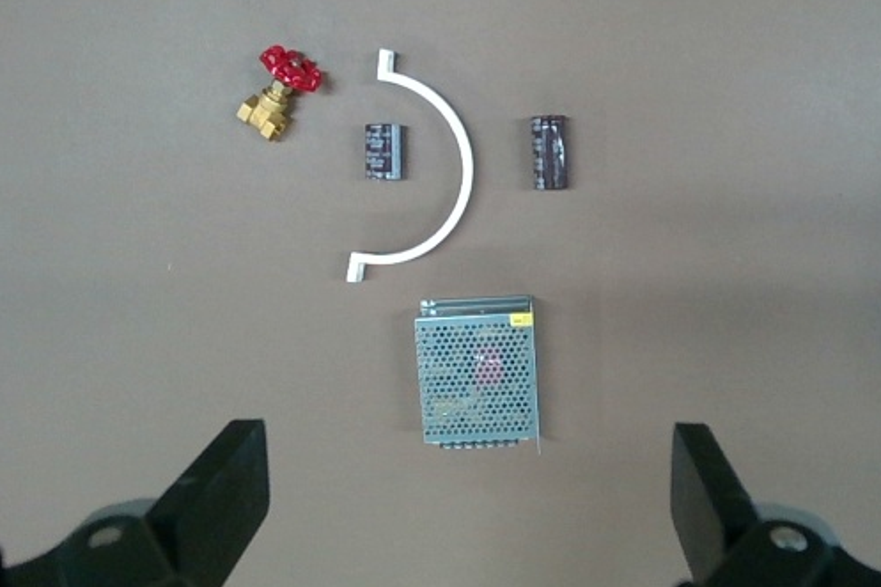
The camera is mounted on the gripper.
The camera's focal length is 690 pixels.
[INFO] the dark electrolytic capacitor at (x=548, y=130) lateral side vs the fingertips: right
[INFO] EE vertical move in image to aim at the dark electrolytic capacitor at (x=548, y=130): up
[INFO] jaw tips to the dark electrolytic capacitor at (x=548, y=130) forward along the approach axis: 16.5 inches
